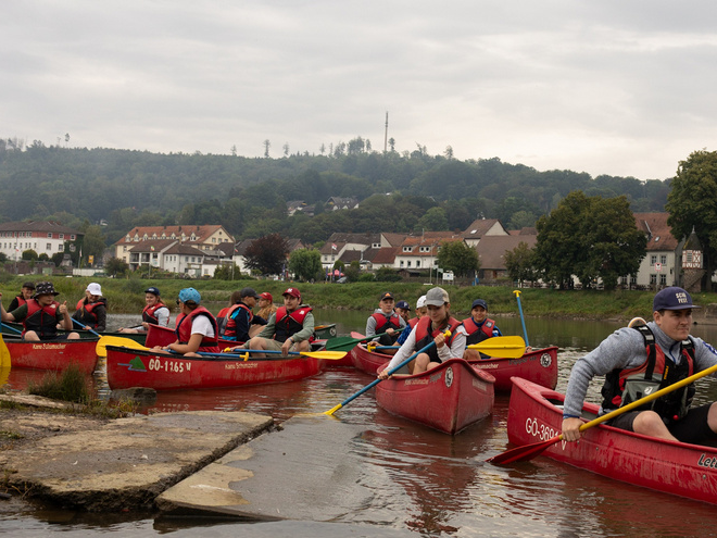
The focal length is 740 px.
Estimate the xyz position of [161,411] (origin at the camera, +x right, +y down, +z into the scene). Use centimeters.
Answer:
(-294, 212, 1114)

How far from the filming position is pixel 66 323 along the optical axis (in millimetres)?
15334

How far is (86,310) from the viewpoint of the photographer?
56.4 ft

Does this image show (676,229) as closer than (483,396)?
No

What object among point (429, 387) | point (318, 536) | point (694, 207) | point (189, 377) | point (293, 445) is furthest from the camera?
point (694, 207)

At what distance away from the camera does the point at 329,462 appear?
25.5ft

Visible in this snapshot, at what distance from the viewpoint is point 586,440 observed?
7672mm

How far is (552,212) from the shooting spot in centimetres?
6037

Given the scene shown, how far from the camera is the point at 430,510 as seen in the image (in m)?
6.39

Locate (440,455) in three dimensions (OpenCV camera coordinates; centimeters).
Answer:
(97, 221, 870)

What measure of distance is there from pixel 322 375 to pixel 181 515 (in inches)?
465

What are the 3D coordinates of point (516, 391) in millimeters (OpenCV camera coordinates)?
(2015, 1565, 9343)

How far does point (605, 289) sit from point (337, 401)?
48.7 metres

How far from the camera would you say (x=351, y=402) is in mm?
12740

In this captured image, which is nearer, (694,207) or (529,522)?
(529,522)

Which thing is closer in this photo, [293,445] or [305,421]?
[293,445]

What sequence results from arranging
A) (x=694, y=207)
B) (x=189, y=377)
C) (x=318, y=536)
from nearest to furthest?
(x=318, y=536) < (x=189, y=377) < (x=694, y=207)

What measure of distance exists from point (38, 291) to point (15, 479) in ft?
31.2

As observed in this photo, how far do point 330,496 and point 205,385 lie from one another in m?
7.32

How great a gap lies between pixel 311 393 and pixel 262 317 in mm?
3143

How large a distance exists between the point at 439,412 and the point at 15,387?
746 cm

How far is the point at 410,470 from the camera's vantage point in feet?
25.8

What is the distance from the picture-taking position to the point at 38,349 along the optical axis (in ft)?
47.0
